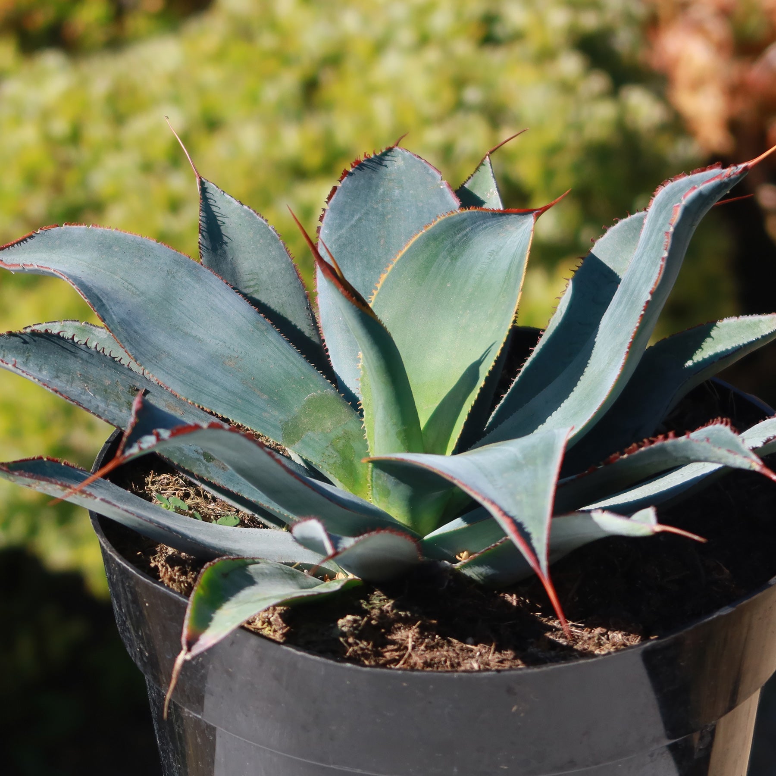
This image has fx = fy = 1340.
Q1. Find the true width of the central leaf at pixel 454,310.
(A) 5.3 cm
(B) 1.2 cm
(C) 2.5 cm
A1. (A)

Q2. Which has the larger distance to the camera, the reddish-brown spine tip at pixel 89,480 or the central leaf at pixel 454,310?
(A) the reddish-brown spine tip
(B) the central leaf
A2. (B)

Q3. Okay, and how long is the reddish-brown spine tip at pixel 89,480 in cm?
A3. 2.7 cm

